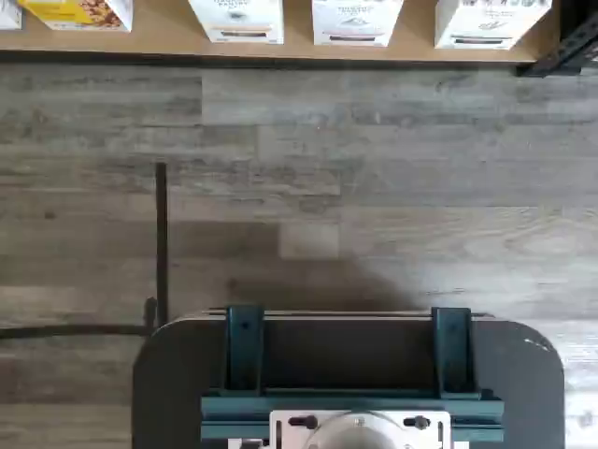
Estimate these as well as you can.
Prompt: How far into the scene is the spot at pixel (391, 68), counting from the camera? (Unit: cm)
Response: 99.0

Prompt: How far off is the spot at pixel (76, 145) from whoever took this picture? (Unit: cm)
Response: 100.0

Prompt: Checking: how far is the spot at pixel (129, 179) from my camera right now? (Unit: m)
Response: 0.998

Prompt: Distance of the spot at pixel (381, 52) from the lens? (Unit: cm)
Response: 92.0

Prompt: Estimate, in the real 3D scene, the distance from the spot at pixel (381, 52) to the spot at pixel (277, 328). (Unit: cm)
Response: 50.9

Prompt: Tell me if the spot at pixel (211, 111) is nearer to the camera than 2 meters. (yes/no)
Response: yes

